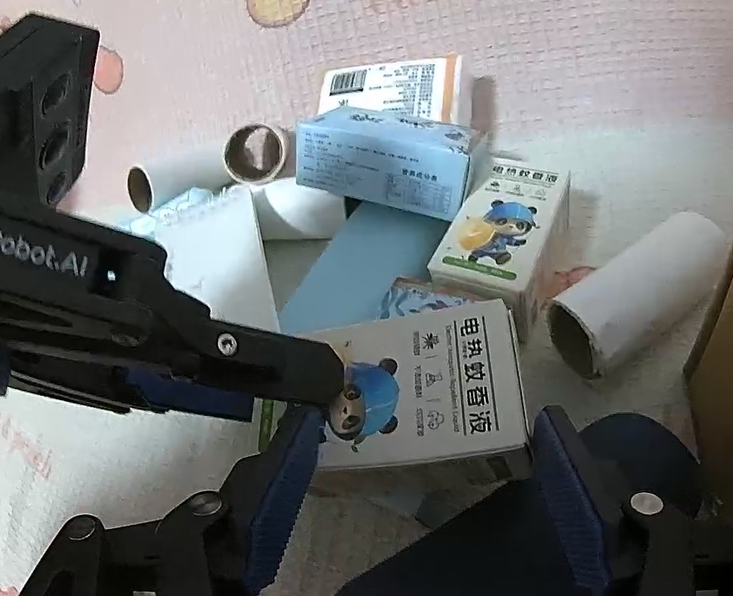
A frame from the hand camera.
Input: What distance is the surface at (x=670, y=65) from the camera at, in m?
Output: ~0.274 m
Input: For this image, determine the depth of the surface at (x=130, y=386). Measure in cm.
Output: ~13.8 cm
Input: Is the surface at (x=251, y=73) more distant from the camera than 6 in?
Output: Yep
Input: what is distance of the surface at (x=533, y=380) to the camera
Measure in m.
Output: ~0.221 m
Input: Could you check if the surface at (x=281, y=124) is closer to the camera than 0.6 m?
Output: Yep
